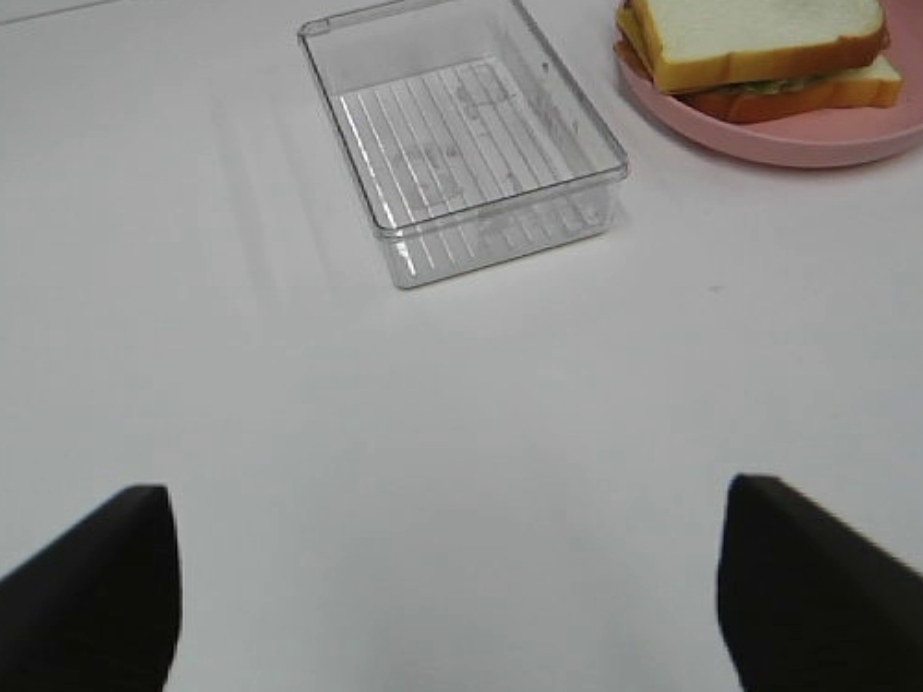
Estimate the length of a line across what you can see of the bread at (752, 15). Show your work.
Real span ≈ 13.3 cm
Opposite edges: (641, 27), (880, 3)
Span in pixels = √((880 − 641)² + (27 − 3)²) = 240 px
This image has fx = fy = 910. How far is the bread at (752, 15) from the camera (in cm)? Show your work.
Depth = focal length × real span ÷ span in pixels = 910 × 13.3 ÷ 240 = 50.4 cm
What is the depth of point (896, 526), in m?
0.38
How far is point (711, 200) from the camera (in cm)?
50.3
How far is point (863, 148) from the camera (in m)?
0.49
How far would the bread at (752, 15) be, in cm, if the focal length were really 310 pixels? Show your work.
Depth = focal length × real span ÷ span in pixels = 310 × 13.3 ÷ 240 = 17.2 cm
